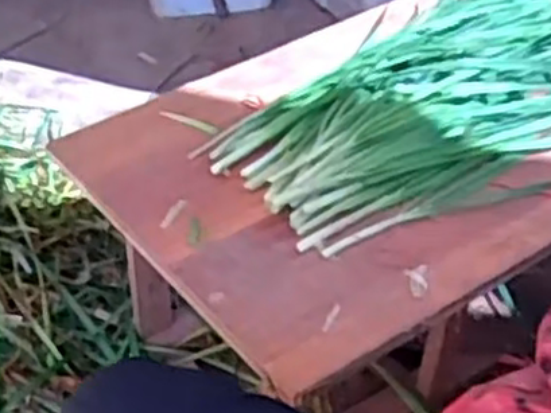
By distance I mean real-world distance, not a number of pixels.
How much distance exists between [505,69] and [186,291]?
381 mm

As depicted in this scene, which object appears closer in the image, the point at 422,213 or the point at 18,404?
the point at 422,213

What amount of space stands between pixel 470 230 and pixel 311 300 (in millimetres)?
154

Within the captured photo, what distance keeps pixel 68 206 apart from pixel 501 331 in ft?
1.69

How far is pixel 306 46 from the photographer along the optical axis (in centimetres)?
97.5

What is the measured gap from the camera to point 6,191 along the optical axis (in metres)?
1.08

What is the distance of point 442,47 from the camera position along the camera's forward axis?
917mm

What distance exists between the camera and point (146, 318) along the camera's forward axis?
3.290ft

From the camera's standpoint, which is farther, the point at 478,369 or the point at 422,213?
the point at 478,369

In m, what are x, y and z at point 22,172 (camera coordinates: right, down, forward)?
(-0.317, -0.042, 1.162)

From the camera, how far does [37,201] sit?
111.5 centimetres

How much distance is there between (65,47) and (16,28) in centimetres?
13.9

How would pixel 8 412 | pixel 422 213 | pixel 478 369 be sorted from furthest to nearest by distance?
pixel 478 369, pixel 8 412, pixel 422 213

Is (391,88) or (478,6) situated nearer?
(391,88)

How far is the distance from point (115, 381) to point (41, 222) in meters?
0.64

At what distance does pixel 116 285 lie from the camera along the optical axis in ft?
3.50

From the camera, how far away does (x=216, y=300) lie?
73.4cm

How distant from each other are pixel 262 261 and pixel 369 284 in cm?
8.7

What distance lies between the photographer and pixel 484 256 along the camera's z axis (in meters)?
0.77

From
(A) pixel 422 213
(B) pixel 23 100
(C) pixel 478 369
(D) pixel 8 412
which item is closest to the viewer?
(A) pixel 422 213

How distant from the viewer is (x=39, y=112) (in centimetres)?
136.3

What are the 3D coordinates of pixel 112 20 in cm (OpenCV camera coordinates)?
(-27.4, -31.2, 156.9)

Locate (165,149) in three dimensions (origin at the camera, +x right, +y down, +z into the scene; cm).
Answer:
(-10.1, -5.2, 85.8)
